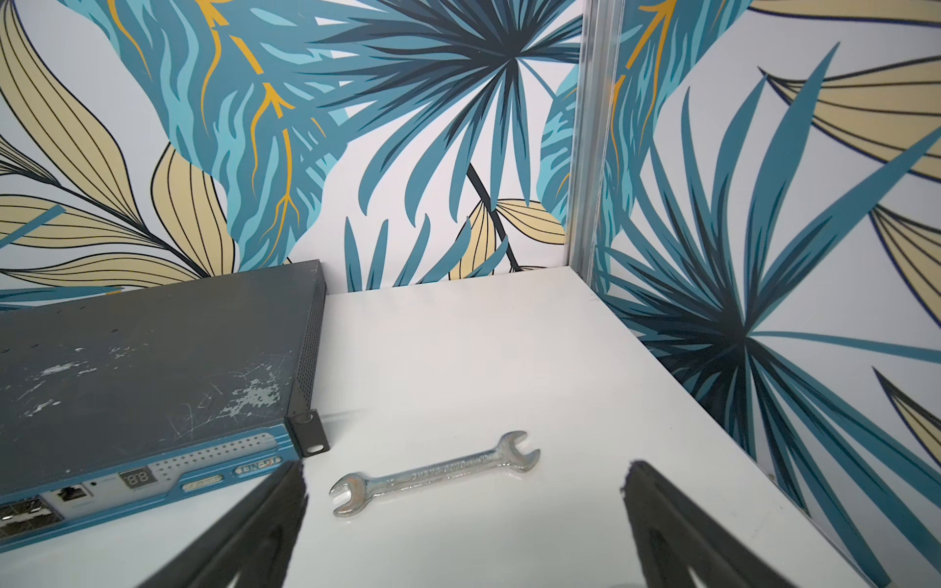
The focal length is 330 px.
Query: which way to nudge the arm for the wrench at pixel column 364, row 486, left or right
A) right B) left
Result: B
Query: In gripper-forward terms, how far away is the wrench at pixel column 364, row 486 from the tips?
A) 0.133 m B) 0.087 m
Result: B
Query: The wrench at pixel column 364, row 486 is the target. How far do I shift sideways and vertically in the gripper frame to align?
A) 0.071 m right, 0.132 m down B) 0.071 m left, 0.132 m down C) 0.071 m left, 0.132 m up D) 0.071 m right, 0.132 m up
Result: B
